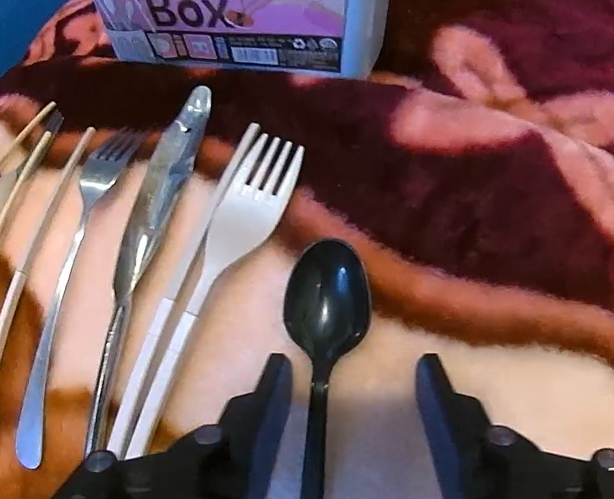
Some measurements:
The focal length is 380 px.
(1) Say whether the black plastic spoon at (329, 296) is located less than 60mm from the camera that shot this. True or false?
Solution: False.
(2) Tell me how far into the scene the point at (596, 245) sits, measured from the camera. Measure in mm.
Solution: 131mm from the camera.
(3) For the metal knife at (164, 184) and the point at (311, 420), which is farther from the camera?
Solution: The metal knife at (164, 184).
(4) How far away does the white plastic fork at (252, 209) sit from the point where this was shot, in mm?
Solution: Roughly 152mm from the viewpoint.
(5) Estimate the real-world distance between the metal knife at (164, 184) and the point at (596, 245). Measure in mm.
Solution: I get 193mm.
